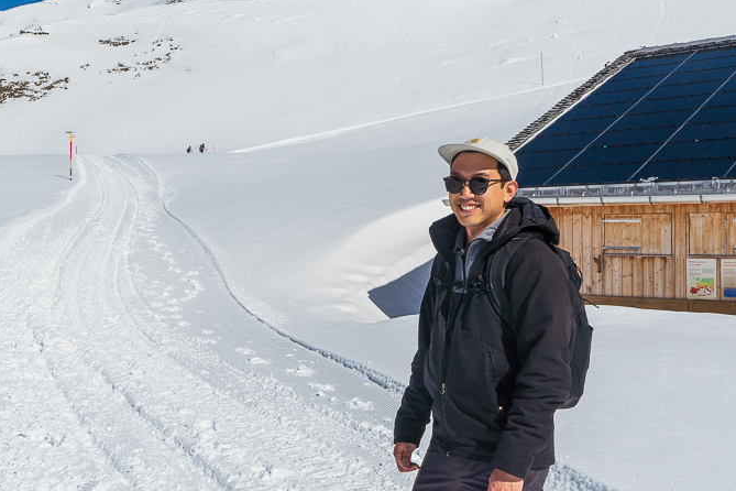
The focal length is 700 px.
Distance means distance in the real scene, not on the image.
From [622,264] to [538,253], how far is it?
390 inches

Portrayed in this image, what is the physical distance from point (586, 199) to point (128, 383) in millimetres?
7564

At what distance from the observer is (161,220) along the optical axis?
16301mm

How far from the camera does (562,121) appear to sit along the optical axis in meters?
13.5

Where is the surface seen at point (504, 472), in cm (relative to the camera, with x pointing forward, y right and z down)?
(220, 42, 70)

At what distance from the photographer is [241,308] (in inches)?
383

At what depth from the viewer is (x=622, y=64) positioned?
55.1 ft

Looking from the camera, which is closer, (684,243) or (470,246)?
(470,246)

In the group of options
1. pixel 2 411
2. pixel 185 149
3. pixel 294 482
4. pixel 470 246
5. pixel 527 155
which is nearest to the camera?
pixel 470 246

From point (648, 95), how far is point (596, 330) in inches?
245

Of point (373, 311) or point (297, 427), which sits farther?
point (373, 311)

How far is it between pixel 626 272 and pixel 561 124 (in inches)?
128

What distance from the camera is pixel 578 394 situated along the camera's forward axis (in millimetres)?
2344

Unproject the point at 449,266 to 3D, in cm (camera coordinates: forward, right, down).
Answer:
(249, 28, 8)

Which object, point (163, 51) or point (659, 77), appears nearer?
point (659, 77)

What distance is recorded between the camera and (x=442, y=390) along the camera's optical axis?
2.46 meters

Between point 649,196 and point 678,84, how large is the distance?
174 inches

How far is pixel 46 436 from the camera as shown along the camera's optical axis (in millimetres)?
4816

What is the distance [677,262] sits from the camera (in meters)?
11.0

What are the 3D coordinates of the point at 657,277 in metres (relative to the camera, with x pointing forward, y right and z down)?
(11.19, 4.38, 0.50)

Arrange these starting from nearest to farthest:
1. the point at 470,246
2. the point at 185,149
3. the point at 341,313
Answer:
the point at 470,246
the point at 341,313
the point at 185,149

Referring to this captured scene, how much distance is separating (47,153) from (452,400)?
35.8 metres

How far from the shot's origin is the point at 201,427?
202 inches
